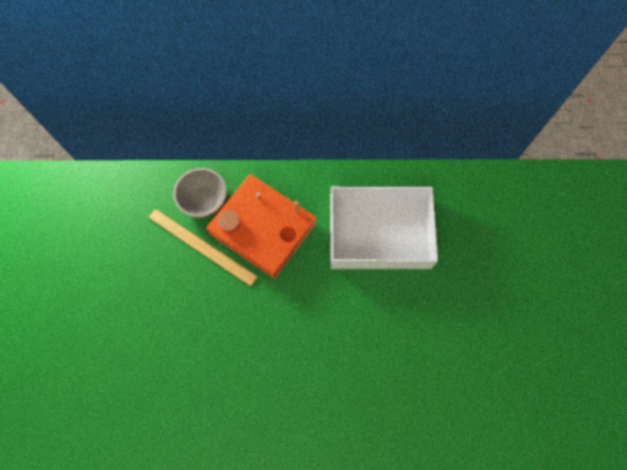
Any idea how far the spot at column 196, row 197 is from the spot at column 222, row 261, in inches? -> 5.8
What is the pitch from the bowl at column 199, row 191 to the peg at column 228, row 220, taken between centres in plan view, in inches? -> 3.6
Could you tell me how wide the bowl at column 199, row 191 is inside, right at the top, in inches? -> 3.7
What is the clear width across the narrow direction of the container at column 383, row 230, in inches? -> 5.6
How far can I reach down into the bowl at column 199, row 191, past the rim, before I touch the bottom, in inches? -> 1.5
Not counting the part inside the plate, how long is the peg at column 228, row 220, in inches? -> 0.9
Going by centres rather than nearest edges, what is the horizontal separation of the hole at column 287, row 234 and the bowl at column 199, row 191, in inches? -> 7.7
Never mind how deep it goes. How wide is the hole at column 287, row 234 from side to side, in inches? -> 1.3
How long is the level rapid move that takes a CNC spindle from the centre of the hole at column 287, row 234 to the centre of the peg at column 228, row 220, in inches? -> 4.4
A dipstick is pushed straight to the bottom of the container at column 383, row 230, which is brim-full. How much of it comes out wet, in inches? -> 2.1
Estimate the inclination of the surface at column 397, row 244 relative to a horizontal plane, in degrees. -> 0
